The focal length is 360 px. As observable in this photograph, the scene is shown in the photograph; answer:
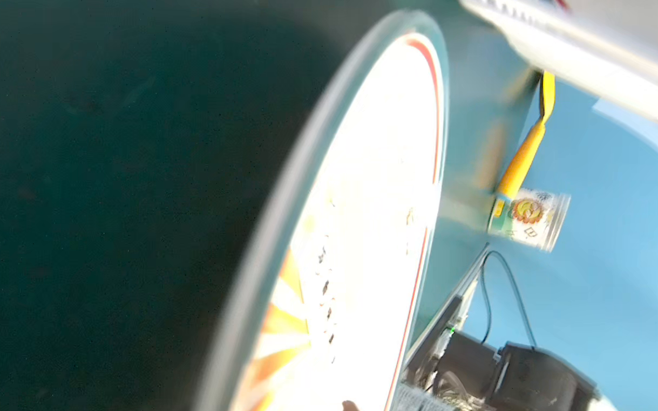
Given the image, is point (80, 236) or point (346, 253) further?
point (346, 253)

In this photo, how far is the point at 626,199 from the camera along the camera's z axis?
0.657m

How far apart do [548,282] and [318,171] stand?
785 millimetres

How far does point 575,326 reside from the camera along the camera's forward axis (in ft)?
2.380

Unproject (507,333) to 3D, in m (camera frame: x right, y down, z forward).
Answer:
(0.342, 0.237, 0.782)

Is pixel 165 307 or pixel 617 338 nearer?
pixel 165 307

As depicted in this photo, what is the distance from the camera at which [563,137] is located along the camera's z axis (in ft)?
2.217

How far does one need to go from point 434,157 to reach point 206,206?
0.134m

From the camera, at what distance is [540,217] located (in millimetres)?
586

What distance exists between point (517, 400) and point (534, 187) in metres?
0.396

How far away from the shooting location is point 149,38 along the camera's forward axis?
5.7 centimetres

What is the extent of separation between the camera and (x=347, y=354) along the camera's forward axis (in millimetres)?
164

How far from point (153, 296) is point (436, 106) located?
13.5 cm

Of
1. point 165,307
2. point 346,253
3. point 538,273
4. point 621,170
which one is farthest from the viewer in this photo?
point 538,273

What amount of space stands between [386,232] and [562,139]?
0.626 m

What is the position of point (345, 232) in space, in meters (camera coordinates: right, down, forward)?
(0.004, 0.009, 0.125)

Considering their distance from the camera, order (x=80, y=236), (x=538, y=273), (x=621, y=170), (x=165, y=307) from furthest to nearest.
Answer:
(x=538, y=273)
(x=621, y=170)
(x=165, y=307)
(x=80, y=236)

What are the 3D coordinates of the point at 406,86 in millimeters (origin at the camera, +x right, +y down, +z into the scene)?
(24, -36, 127)

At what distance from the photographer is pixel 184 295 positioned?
0.083m

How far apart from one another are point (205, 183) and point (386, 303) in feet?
0.483

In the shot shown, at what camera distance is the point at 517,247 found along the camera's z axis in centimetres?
74.3

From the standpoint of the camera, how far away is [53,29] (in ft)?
0.147

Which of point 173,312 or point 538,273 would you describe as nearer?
point 173,312
